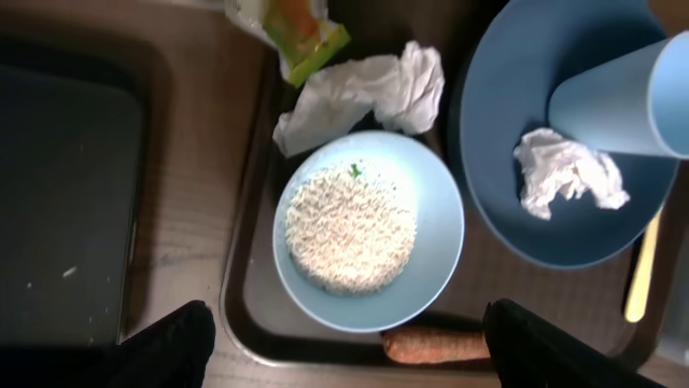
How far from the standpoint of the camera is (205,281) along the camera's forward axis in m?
0.229

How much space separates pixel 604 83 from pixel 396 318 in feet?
0.687

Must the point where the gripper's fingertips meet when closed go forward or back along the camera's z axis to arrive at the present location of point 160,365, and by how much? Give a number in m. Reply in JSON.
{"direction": "back", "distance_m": 0.023}

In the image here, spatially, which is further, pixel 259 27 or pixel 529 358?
pixel 259 27

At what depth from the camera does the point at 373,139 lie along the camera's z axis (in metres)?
0.207

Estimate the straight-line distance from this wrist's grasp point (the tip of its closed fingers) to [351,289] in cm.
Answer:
14.4

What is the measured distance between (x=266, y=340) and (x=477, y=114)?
0.226 m

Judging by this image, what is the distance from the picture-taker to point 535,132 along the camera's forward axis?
0.273 meters

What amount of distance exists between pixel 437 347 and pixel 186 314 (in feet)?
0.707

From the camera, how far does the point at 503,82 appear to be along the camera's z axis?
0.274 metres

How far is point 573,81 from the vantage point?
26.7 cm

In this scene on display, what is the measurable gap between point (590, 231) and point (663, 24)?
0.219 meters

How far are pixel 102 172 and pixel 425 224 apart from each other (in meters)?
0.208

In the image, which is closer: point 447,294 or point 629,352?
point 447,294

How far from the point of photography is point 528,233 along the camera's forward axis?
269mm

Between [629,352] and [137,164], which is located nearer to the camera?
[137,164]

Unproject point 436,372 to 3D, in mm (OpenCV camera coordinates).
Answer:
(69, 138, 271)

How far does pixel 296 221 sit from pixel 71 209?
0.428 ft

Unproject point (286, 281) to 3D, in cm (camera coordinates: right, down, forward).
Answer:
(-3.4, 4.8, 19.5)

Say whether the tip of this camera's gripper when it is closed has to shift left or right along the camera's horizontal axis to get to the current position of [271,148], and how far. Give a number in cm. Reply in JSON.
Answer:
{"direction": "left", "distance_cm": 4.9}

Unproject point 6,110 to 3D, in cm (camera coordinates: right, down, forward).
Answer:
(-18.5, -4.6, 18.9)

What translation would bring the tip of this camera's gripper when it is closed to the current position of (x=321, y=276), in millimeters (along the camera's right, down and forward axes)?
(-16, 19, 133)

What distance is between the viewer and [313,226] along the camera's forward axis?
0.745ft

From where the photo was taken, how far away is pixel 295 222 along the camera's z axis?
0.735 feet

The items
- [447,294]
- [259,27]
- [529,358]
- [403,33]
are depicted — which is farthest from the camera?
[447,294]

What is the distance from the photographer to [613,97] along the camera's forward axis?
0.225 meters

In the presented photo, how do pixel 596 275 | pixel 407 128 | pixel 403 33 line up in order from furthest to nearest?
pixel 596 275 → pixel 403 33 → pixel 407 128
